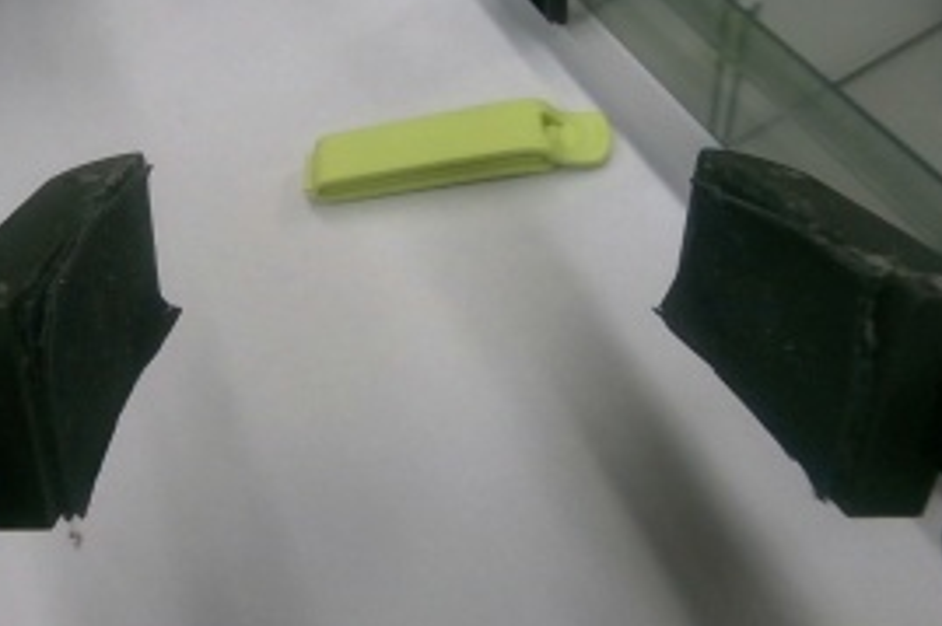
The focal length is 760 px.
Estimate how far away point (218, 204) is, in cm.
18.5
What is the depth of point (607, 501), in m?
0.128
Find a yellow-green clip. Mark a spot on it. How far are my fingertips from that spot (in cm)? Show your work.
Where the fingertips would meet: at (423, 261), depth ~ 11.2 cm
Yellow-green clip: at (502, 138), depth ~ 15.5 cm
Ahead = object depth - fingertip depth = 15.5 - 11.2 = 4.3 cm
Right of the fingertips ~ 1.9 cm
Down from the fingertips ~ -2.2 cm
Straight-line distance = sqrt(ahead**2 + right**2 + down**2) = sqrt(4.3**2 + 1.9**2 + (-2.2)**2) = 5.2 cm
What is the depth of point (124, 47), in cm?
22.5
